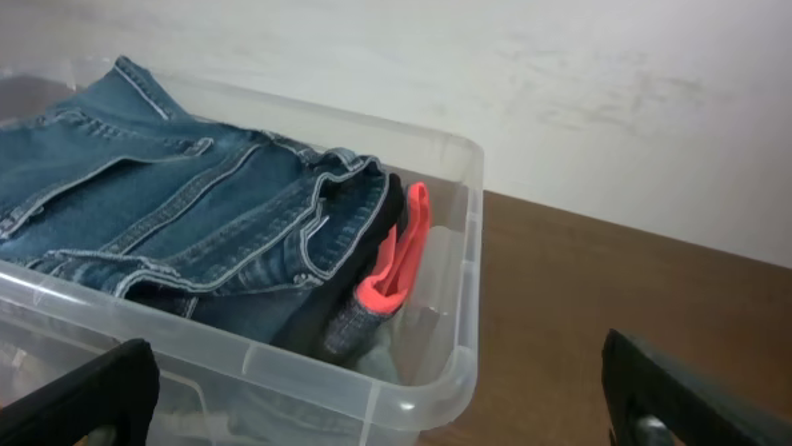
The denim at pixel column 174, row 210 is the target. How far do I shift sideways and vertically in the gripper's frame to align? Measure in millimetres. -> The in-plane displacement from the gripper axis to the denim at pixel column 174, row 210 amounts to 111 mm to the left and 38 mm down.
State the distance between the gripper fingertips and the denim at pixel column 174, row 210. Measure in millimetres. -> From the fingertips, the distance to the denim at pixel column 174, row 210 comes to 196 mm.
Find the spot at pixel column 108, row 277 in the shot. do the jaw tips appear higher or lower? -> The jaw tips are lower in the shot.
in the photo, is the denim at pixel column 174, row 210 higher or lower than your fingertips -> The denim at pixel column 174, row 210 is higher in the photo.
